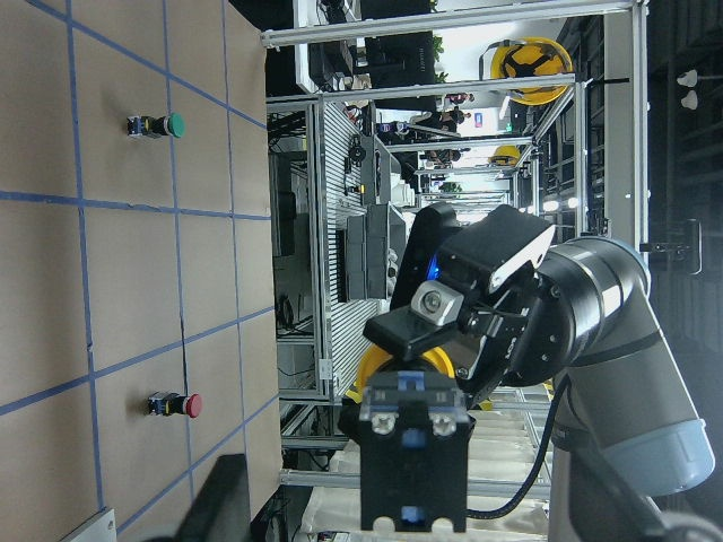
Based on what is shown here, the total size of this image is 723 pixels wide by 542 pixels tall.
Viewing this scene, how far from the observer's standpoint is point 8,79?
1.949ft

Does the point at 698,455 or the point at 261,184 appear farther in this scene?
the point at 261,184

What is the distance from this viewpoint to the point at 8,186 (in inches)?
23.33

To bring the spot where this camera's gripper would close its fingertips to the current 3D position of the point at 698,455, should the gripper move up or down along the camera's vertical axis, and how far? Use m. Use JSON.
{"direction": "down", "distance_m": 0.072}

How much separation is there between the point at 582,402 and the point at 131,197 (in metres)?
0.705

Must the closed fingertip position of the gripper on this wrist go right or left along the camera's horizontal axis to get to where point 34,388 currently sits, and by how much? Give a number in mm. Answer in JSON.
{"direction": "left", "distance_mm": 409}

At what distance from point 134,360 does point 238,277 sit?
1.335 ft

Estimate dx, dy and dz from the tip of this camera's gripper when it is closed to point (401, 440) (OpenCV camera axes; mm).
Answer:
(4, 18, 74)

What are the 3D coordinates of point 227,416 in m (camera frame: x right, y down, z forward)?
(-0.295, 0.308, 1.128)

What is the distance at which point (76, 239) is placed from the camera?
2.287 ft

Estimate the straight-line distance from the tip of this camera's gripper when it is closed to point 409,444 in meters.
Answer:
0.077

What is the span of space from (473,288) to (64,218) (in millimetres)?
619

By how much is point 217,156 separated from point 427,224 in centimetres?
85.4

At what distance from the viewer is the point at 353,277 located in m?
2.154

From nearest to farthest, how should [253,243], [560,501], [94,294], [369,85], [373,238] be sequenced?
[560,501] < [94,294] < [253,243] < [373,238] < [369,85]

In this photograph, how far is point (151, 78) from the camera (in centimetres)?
87.2

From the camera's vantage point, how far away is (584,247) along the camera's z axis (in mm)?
369

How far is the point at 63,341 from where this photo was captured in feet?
2.206

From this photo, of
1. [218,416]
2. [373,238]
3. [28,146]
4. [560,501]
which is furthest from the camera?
[373,238]

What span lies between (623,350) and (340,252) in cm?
181.3

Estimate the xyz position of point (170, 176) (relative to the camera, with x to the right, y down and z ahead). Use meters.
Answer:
(-0.343, -0.170, 0.922)

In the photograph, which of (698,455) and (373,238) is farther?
(373,238)

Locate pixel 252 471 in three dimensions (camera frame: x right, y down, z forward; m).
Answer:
(-0.268, 0.474, 1.251)

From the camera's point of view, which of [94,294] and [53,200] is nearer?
[53,200]

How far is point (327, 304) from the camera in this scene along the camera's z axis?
200.8 cm

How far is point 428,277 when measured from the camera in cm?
26.1

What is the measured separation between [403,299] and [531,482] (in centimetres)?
18.5
